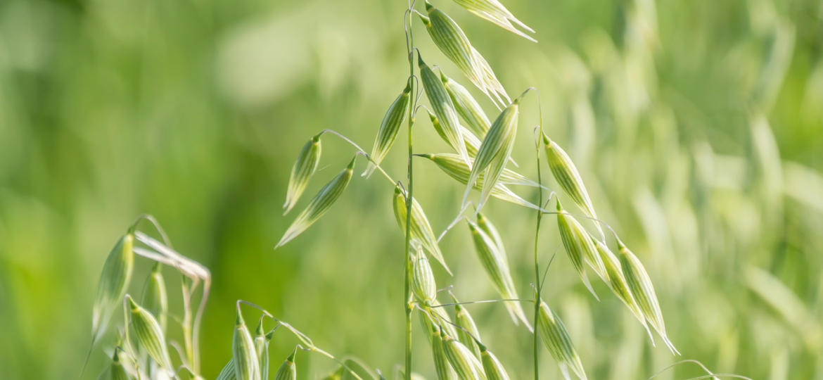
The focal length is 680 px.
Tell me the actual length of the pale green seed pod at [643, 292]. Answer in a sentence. The longest measurement of the pale green seed pod at [643, 292] is around 2.7 cm.
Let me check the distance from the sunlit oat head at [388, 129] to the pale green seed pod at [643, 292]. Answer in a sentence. The sunlit oat head at [388, 129] and the pale green seed pod at [643, 292] sit about 6.3 cm from each other.
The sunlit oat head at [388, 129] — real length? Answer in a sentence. The longest measurement of the sunlit oat head at [388, 129] is around 2.0 cm.
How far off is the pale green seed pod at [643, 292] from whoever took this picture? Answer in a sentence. In camera coordinates, the pale green seed pod at [643, 292] has a depth of 14.1 cm.
